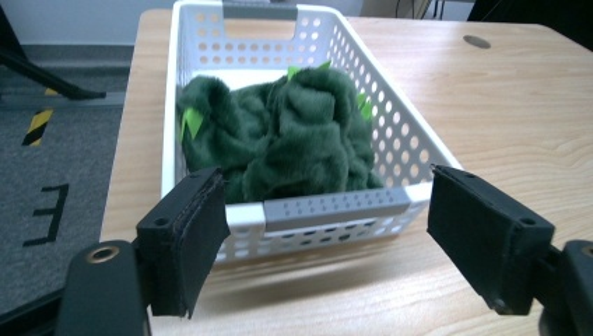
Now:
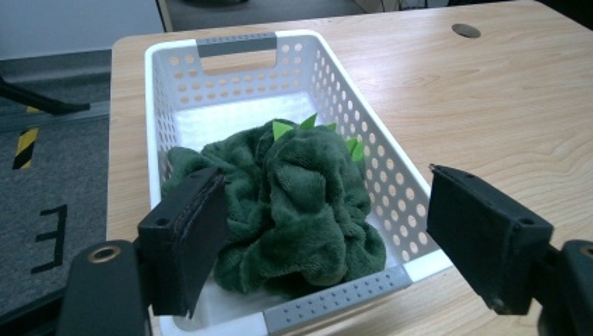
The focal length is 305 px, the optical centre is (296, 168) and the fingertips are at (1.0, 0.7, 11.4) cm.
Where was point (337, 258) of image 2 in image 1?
[339, 175]
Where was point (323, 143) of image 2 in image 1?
[336, 72]
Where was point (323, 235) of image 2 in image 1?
[329, 146]
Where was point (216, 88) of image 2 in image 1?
[234, 53]
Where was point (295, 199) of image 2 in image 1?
[304, 114]
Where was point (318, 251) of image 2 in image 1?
[322, 161]
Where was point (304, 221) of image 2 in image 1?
[311, 130]
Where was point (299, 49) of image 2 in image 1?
[318, 25]
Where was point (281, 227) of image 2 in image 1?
[288, 135]
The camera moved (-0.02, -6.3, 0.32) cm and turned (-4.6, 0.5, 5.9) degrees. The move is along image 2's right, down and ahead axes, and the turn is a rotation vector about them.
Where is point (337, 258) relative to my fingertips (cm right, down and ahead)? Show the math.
Same point in image 1: (339, 175)
Lens distortion: small
Corrected for the turn = (339, 175) rotated by (4.6, -0.5, -5.9) degrees = (336, 146)
Disparity in y = 146 − 258 = -112 px
Pixels from centre = 146 − 168 = -22 px
Depth = (focal length × move down − pixels from centre × move ahead) / disparity = (305 × (-6.3) − (-22) × 0.32) / (-112) = (-1921.5 − (-7.04)) / (-112) = -1914.46 / (-112) = 17.1 cm
Right of the camera = (x − centre x) × depth / focal length = (337 − 296) × 17.1 / 305 = 2.3 cm
Down from the camera = (y − centre y) × depth / focal length = (258 − 168) × 17.1 / 305 = 5.0 cm
Offset = (right, down, depth) − fingertips = (2.3, 5.0, 17.1) − (1.0, 0.7, 11.4) = (1.3, 4.3, 5.7) cm
Would closing now pinch that exact spot? no
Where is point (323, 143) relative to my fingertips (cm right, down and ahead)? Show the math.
Same point in image 1: (336, 72)
Lens distortion: small
Corrected for the turn = (336, 72) rotated by (4.6, -0.5, -5.9) degrees = (323, 41)
Disparity in y = 41 − 143 = -102 px
Pixels from centre = 41 − 168 = -127 px
Depth = (focal length × move down − pixels from centre × move ahead) / disparity = (305 × (-6.3) − (-127) × 0.32) / (-102) = (-1921.5 − (-40.64)) / (-102) = -1880.86 / (-102) = 18.4 cm
Right of the camera = (x − centre x) × depth / focal length = (323 − 296) × 18.4 / 305 = 1.6 cm
Down from the camera = (y − centre y) × depth / focal length = (143 − 168) × 18.4 / 305 = -1.5 cm
Offset = (right, down, depth) − fingertips = (1.6, -1.5, 18.4) − (1.0, 0.7, 11.4) = (0.6, -2.2, 7.0) cm
Would closing now pinch that exact spot? no
